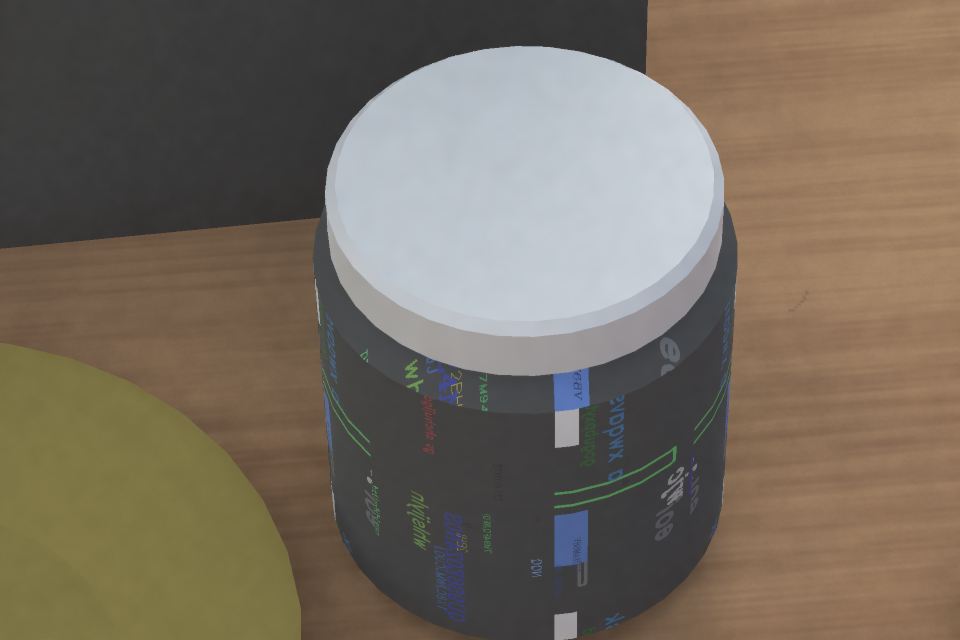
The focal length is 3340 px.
[request] What's the depth to the surface at (669, 131)? (Unit: centimetres)
[reply] Roughly 63.7cm.
[request] Estimate depth: the surface at (222, 599). (Unit: centimetres)
[reply] Its depth is about 67.1cm.
[request] Could you estimate how far the jar at (526, 341) is from the camera? (Unit: centimetres)
[reply] 60.7cm.
